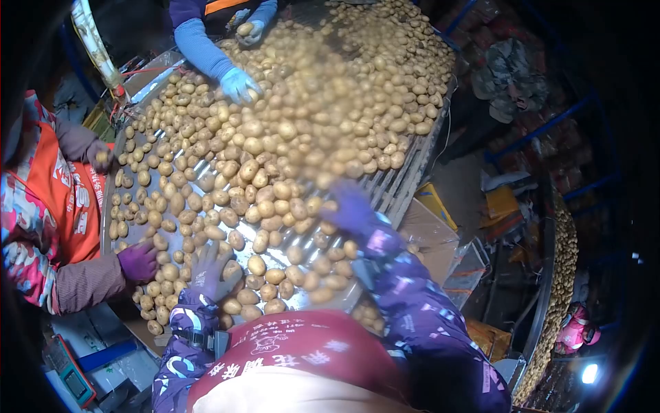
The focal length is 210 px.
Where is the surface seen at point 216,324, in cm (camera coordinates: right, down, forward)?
(-21.9, 23.4, 34.1)

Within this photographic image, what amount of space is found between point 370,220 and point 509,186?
2.357 m

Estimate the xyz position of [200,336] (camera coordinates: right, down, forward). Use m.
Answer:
(-0.232, 0.238, 0.292)

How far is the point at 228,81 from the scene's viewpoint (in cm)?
44.0

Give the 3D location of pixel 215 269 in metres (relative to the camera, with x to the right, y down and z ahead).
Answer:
(-0.237, 0.130, 0.403)

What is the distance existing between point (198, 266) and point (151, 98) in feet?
2.037

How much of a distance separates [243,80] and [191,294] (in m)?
0.524

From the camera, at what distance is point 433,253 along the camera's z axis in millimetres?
696

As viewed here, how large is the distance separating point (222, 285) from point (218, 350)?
0.473 ft

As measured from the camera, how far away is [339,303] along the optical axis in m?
0.478

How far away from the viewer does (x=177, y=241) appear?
0.472 m

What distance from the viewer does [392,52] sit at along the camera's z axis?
2.110 feet

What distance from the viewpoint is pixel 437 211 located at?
754mm

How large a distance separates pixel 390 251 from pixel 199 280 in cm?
39.8

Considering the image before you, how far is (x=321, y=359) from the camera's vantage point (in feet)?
0.619

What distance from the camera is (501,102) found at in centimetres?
89.6

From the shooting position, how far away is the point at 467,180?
4.912ft

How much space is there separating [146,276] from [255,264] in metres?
0.295

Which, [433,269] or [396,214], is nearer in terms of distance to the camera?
[396,214]
